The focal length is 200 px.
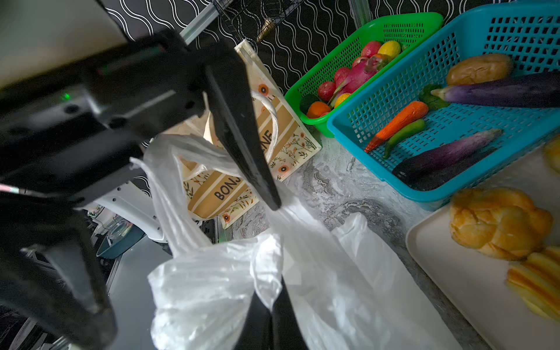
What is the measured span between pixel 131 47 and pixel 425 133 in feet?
1.586

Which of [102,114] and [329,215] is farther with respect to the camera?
[329,215]

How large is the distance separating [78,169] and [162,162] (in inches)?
1.71

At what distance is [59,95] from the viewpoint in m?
0.084

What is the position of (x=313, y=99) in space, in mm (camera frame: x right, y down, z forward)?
(139, -210, 616)

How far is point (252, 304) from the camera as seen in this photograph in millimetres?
72

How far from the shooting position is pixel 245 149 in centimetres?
10.6

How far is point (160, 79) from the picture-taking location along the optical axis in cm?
9.1

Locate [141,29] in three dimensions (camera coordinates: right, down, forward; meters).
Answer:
(-0.332, -0.342, 0.507)

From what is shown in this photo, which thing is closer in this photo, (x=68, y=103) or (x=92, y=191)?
(x=68, y=103)

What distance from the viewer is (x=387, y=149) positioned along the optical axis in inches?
16.22

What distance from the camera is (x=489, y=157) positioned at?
223mm

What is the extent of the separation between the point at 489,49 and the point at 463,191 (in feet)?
1.015

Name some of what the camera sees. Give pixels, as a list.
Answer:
- handle strip (197, 152)

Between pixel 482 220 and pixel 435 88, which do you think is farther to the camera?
pixel 435 88

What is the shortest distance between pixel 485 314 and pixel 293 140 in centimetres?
42.0

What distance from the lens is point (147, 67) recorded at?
91 millimetres

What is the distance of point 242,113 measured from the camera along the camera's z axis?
4.05 inches
